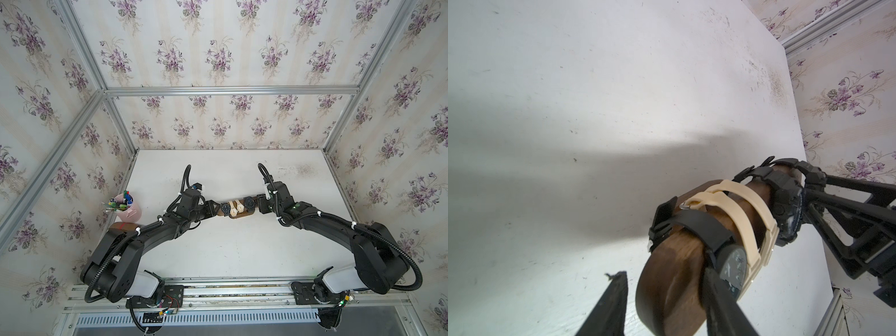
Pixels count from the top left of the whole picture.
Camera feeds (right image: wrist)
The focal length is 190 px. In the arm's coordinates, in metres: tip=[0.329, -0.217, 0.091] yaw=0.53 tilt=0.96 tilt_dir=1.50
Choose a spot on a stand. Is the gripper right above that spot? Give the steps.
Stand: pixel (669, 299)
Going straight down, the gripper lands at: (667, 280)
Error right in the image ≈ -0.001 m
Error up in the image ≈ -0.006 m
Image right, in the arm's axes = (cos(yaw), sin(yaw)) = (cos(0.53), sin(0.53)) = (0.863, 0.506)
Image up, in the arm's axes = (-sin(yaw), cos(yaw)) = (-0.506, 0.863)
Move = error right × image right + error up × image up = -0.001 × (0.863, 0.506) + (-0.006) × (-0.506, 0.863) = (0.002, -0.006) m
Goal = tip + move = (0.329, -0.217) + (0.002, -0.006) = (0.331, -0.223) m
Length of the move = √(0.002² + (-0.006)²) = 0.006 m
Lined up (within 0.02 m)? 0.006 < 0.02, so yes
